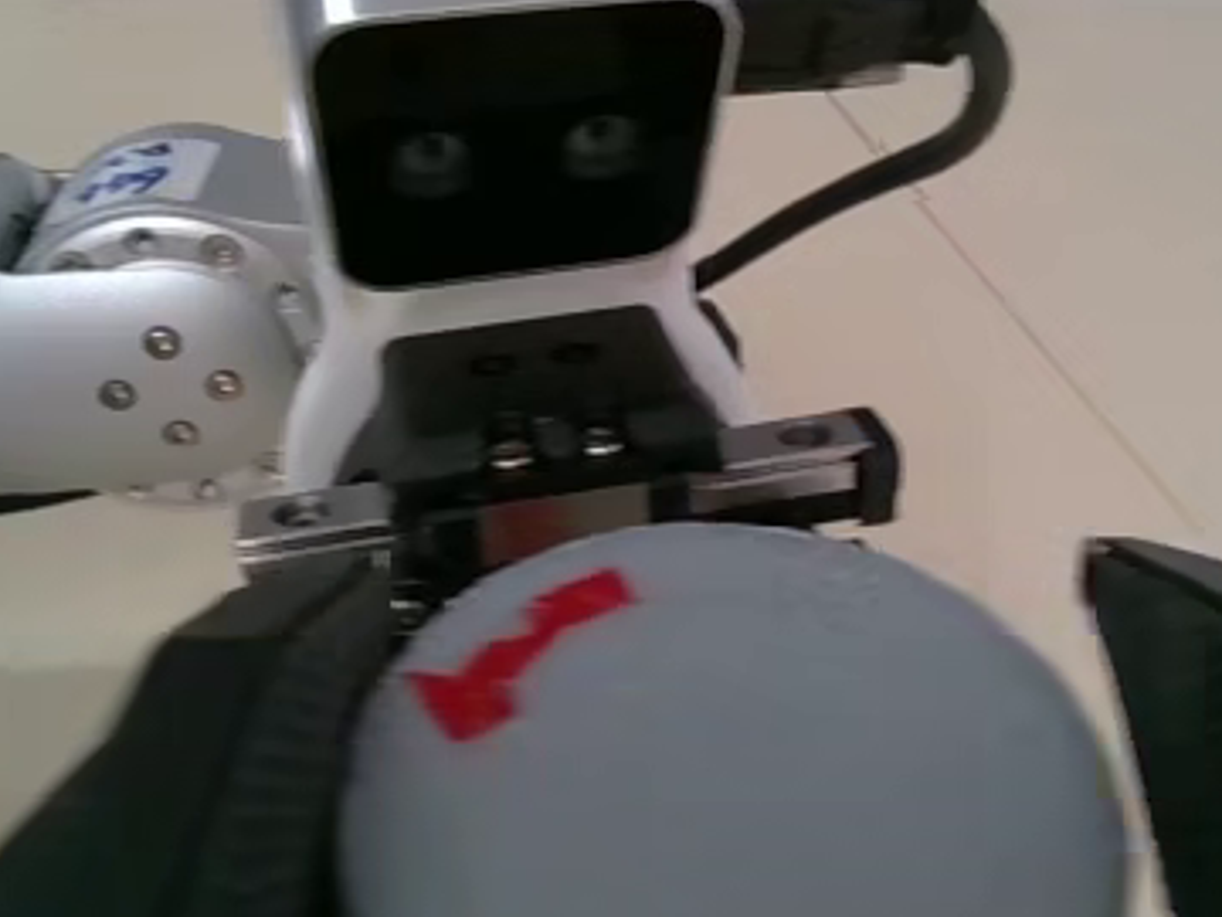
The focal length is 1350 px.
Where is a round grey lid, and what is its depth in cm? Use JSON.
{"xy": [734, 837], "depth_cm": 7.6}
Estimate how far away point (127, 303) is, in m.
0.207
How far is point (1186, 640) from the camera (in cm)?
8.9
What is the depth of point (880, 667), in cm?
8.6
